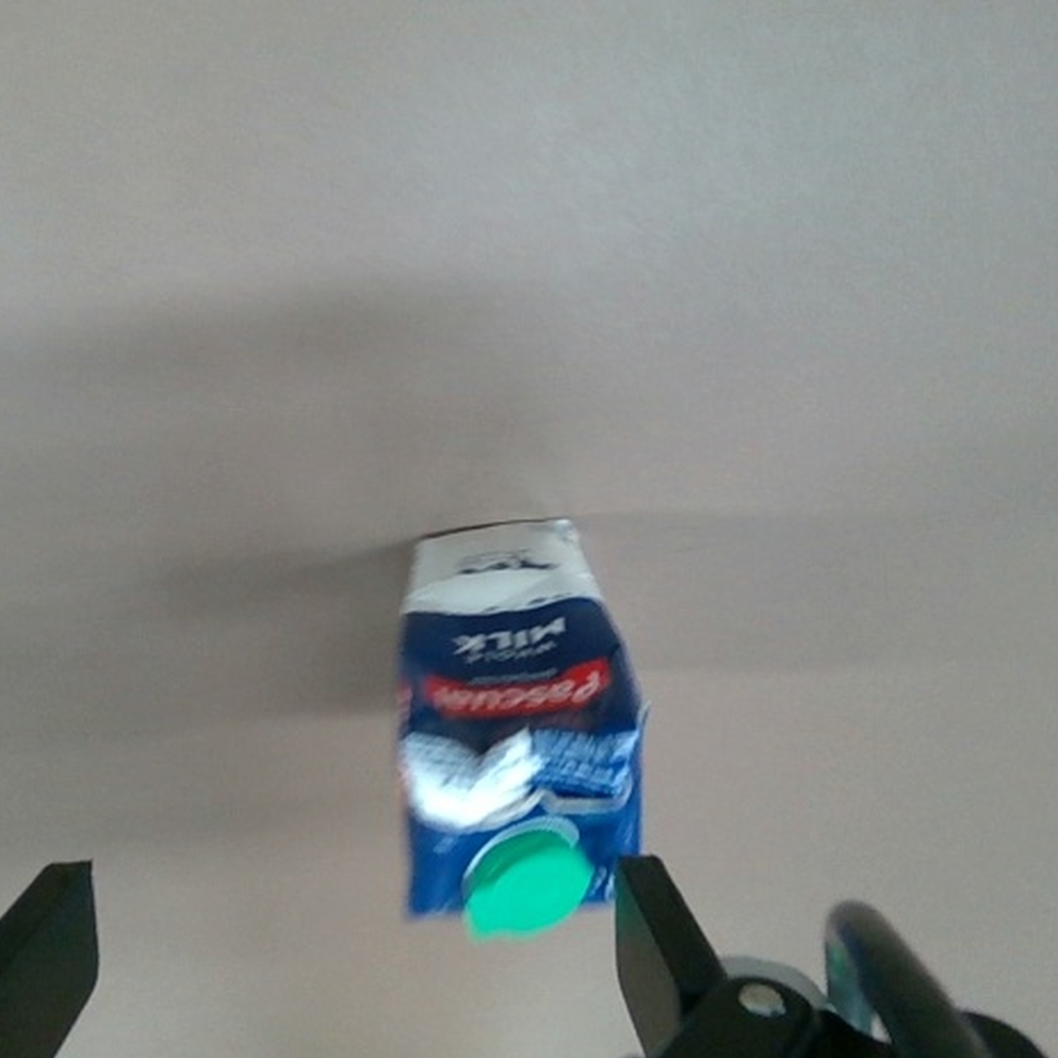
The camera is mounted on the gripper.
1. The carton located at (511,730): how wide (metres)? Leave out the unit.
0.067
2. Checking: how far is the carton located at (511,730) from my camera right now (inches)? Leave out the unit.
9.4
